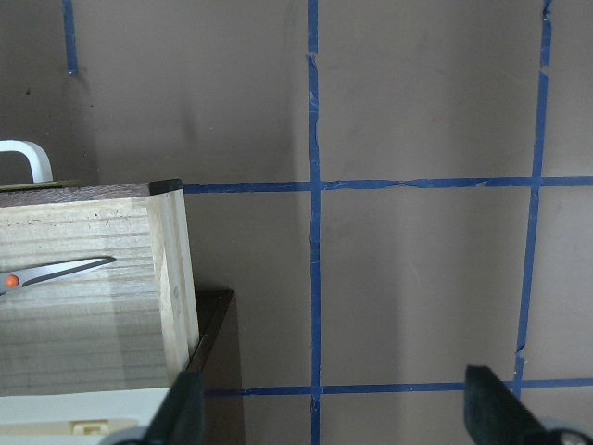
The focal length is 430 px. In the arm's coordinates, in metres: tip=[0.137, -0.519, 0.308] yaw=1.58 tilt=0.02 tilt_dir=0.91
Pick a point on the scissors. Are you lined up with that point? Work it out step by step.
Scissors: at (13, 280)
Where the gripper would land: (306, 240)
Gap right in the image ~ -0.240 m
Gap up in the image ~ -0.006 m
Image right, in the arm's axes = (cos(yaw), sin(yaw)) = (cos(1.58), sin(1.58)) = (-0.009, 1.000)
Image up, in the arm's axes = (-sin(yaw), cos(yaw)) = (-1.000, -0.009)
Move = gap right * image right + gap up * image up = -0.240 * (-0.009, 1.000) + (-0.006) * (-1.000, -0.009) = (0.008, -0.240) m
Target = tip + move = (0.137, -0.519) + (0.008, -0.240) = (0.145, -0.759) m
Length of the move = sqrt(0.008**2 + (-0.240)**2) = 0.240 m
Lined up (within 0.02 m)? 0.240 >= 0.02, so no
